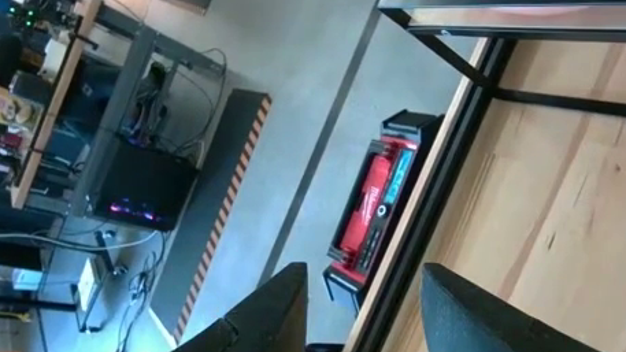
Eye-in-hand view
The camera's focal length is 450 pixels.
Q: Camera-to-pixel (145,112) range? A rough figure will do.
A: 10 ft
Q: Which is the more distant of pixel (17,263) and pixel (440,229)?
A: pixel (17,263)
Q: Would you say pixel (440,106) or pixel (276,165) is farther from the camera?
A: pixel (276,165)
